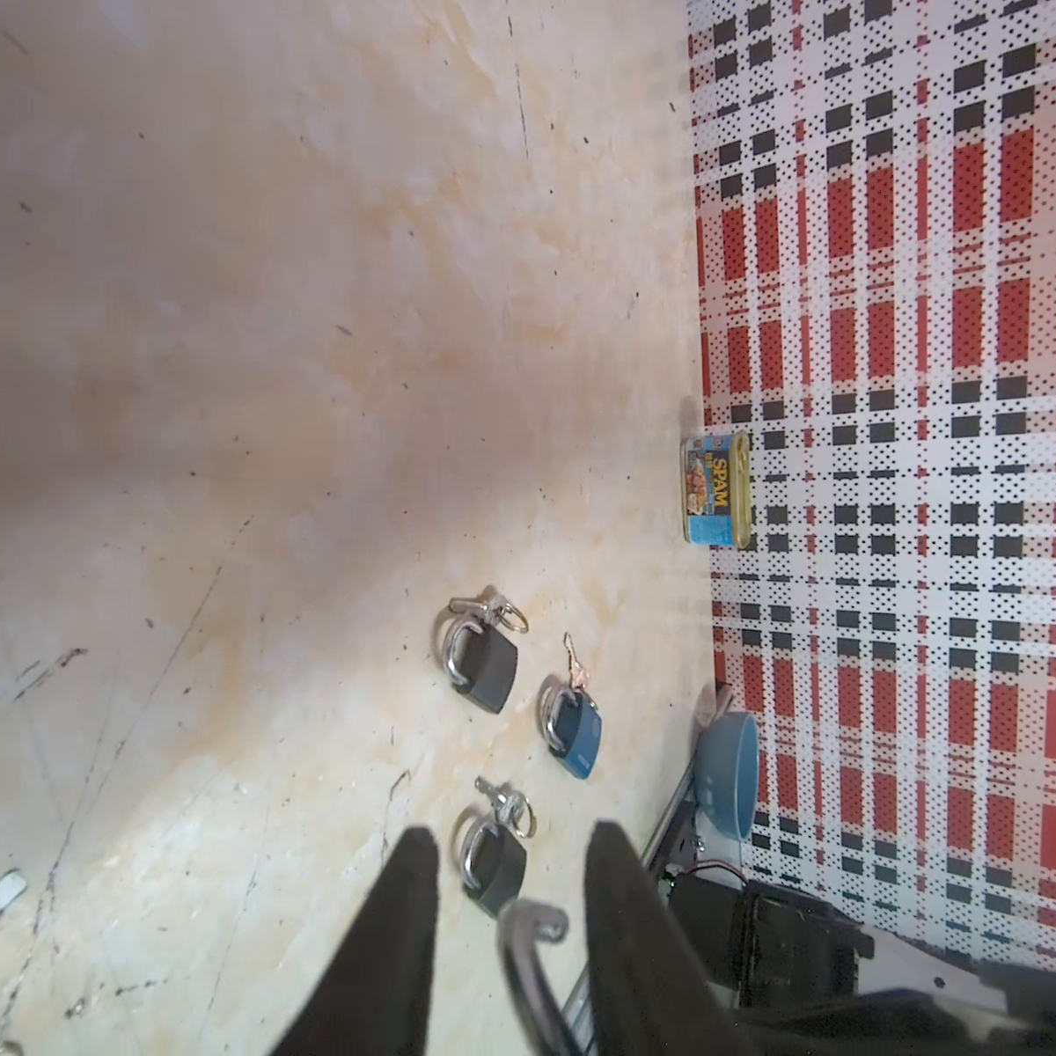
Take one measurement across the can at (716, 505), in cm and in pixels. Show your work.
Actual size: about 9.5 cm
Edges: (714, 435), (718, 544)
Size in the image = sqrt((718 - 714)^2 + (544 - 435)^2) = 109 px
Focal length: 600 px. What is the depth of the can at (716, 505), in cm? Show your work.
Depth = focal length * actual size / size in the image = 600 * 9.5 / 109 = 52.3 cm
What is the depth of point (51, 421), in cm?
13.8
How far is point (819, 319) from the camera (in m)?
0.618
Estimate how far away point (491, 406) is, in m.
0.292
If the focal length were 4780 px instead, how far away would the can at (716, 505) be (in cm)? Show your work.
Depth = focal length * actual size / size in the image = 4780 * 9.5 / 109 = 416.6 cm
